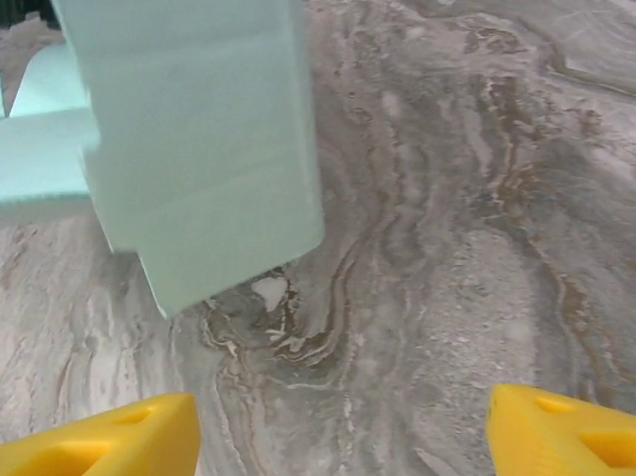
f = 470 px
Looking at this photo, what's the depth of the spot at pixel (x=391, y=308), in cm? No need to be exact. The spot at pixel (x=391, y=308) sits about 24 cm away.
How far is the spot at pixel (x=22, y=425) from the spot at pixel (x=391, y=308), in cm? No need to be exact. Around 19 cm, point to point.
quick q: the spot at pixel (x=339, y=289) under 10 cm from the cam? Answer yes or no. no
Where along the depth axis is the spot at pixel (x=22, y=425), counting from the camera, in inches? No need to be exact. The depth is 9 in.
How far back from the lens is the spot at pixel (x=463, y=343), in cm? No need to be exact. Approximately 22 cm.
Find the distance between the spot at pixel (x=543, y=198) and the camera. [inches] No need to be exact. Depth: 11 in.
